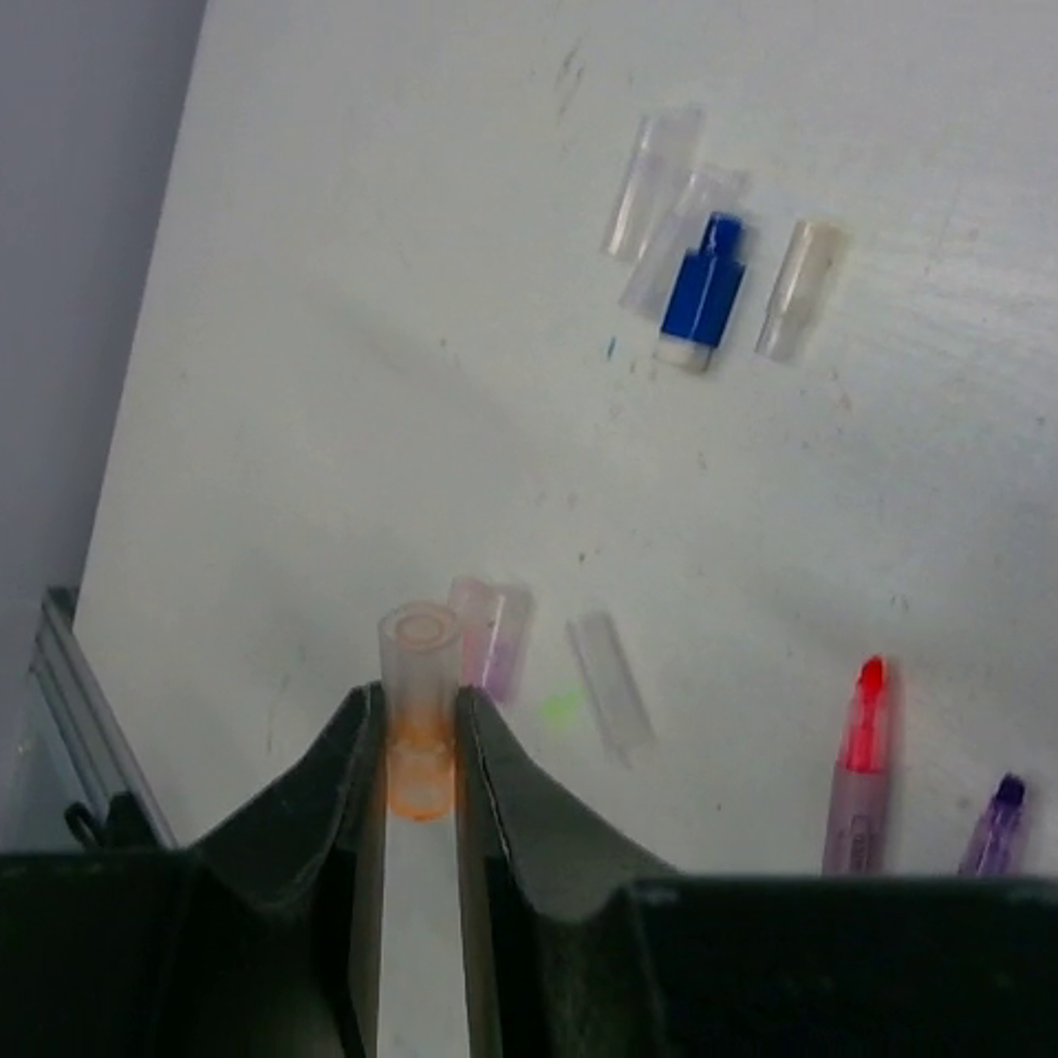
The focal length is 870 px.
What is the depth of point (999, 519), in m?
0.181
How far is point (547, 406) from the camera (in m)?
0.278
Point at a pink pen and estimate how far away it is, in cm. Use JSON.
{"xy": [860, 772], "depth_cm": 19.4}
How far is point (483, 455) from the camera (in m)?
0.301
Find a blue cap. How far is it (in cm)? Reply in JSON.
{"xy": [708, 281], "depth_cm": 22.3}
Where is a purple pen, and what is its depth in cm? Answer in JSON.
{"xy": [992, 849], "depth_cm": 17.5}
